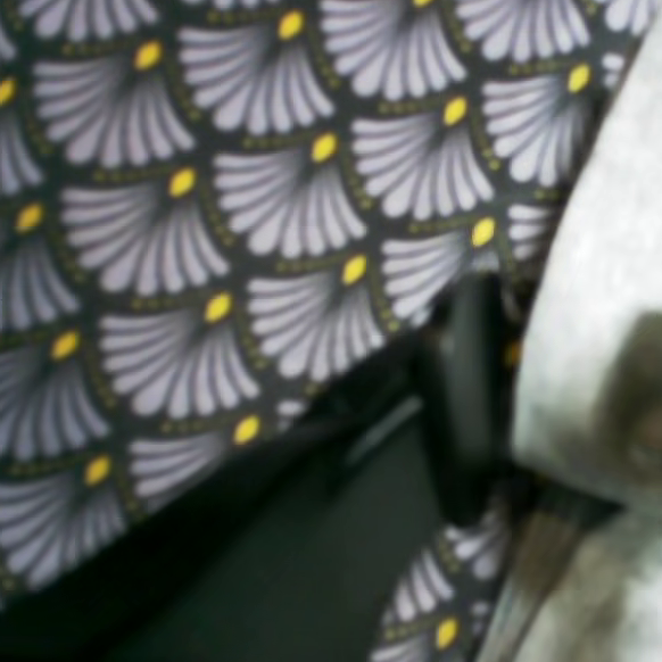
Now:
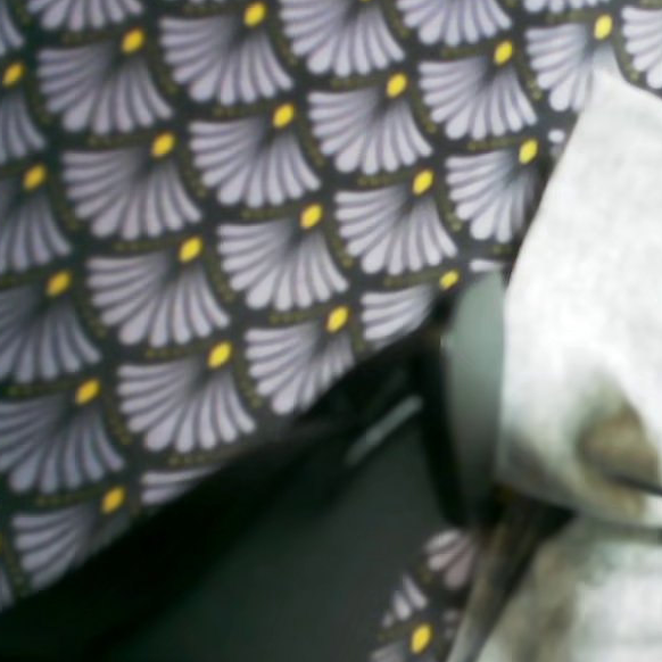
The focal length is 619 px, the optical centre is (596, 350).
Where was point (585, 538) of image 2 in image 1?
[638, 530]
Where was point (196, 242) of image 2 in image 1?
[188, 174]
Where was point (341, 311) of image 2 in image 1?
[359, 260]
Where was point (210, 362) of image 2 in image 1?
[207, 315]
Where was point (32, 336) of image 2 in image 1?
[1, 279]
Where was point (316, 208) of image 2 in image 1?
[330, 139]
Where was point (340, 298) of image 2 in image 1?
[358, 246]
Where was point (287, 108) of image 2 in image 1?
[295, 16]
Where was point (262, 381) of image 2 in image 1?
[267, 339]
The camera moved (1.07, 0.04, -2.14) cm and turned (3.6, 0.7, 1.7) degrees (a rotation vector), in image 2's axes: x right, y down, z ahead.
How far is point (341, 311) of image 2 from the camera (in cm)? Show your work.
Same point in image 1: (359, 260)
Lens distortion: small
Corrected for the turn = (359, 260) rotated by (-3.6, -0.7, -1.7) degrees = (350, 306)
Parallax in x = 350 − 341 = 9 px, too small to triangulate
Depth ≈ 15.4 cm
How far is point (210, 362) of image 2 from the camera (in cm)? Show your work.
Same point in image 1: (207, 315)
Lens distortion: small
Corrected for the turn = (207, 315) rotated by (-3.6, -0.7, -1.7) degrees = (196, 366)
Parallax in x = 196 − 210 = -14 px
Pixels from centre = 196 − 596 = -400 px
Depth = (focal length × move right − pixels from centre × move ahead) ÷ parallax = (619 × 1.07 − (-400) × (-2.14)) ÷ (-14) = (662.33 − 856) ÷ (-14) = -193.67 ÷ (-14) = 13.8 cm
